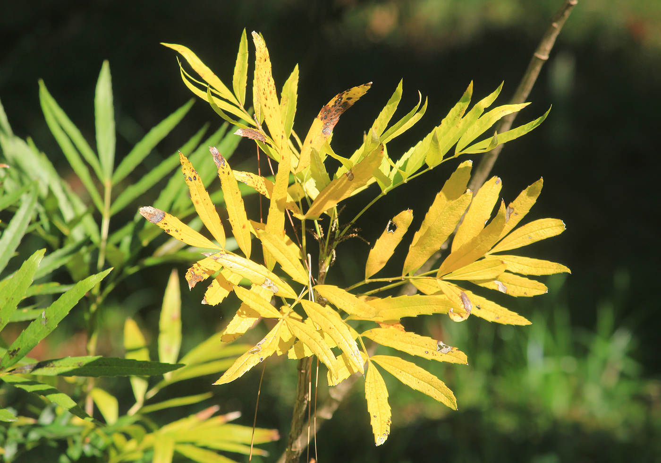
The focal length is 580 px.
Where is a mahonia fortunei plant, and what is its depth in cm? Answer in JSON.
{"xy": [322, 196], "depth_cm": 39.8}
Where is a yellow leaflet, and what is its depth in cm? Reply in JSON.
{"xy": [233, 201], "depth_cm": 38.3}
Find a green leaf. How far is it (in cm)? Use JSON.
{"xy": [97, 367], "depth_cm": 44.3}
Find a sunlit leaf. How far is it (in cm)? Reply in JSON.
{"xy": [377, 405], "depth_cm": 39.1}
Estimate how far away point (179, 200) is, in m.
0.651
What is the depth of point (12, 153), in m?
0.646
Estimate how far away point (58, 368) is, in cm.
45.2
